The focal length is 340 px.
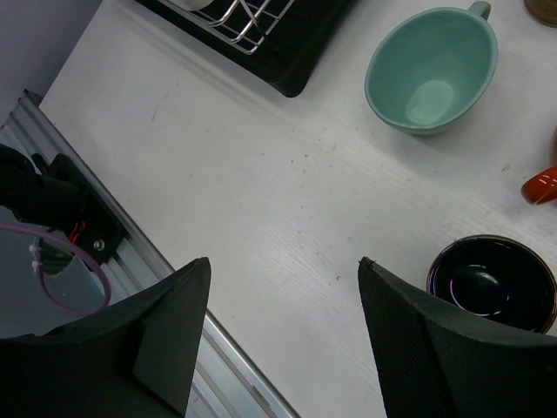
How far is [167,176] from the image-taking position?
41.5 cm

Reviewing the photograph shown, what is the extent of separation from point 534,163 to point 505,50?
0.100m

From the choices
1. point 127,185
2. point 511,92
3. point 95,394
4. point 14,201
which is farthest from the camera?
point 127,185

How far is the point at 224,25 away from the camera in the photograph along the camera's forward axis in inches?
13.07

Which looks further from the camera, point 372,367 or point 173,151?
point 173,151

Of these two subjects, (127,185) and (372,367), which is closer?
(372,367)

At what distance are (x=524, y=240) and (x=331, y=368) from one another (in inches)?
7.15

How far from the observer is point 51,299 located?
426 millimetres

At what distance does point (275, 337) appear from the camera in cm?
31.6

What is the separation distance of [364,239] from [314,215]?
5.2 cm

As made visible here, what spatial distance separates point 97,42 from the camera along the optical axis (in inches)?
21.00

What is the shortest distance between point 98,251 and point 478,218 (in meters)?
0.413

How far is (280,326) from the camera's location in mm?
316

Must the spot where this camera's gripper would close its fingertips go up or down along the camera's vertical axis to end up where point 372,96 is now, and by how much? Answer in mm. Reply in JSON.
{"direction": "up", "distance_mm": 107}

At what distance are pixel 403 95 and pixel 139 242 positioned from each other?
0.329 metres

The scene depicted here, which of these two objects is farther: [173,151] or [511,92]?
[173,151]

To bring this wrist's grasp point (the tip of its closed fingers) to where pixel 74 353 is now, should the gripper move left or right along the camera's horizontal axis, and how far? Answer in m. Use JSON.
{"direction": "left", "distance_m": 0.032}

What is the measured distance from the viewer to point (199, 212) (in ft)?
1.256

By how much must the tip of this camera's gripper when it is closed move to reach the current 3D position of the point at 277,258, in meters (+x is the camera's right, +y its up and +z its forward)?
(-0.007, -0.024, 0.182)

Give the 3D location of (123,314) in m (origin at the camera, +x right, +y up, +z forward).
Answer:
(-0.040, -0.024, 0.083)

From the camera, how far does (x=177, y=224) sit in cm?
39.4

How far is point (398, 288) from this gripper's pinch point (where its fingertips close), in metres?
0.059

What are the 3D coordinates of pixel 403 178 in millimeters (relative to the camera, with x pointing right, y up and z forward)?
(101, 31, 294)

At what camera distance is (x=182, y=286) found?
0.108m

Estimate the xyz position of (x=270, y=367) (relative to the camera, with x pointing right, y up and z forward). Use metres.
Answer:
(-0.014, -0.141, 0.313)

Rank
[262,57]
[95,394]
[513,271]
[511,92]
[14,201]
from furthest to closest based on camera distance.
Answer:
[14,201], [262,57], [511,92], [513,271], [95,394]

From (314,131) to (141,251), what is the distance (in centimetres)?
24.5
